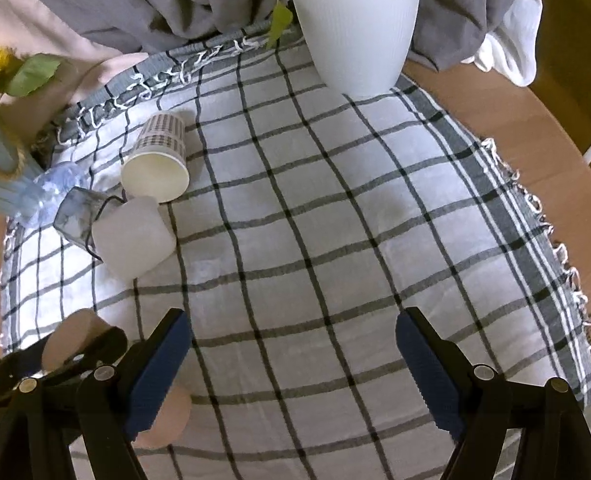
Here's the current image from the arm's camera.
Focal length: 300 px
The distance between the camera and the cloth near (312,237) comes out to 27cm.
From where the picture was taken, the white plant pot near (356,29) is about 23cm away.
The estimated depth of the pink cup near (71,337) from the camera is 14cm.
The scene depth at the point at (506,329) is 20cm.
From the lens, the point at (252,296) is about 25cm away.
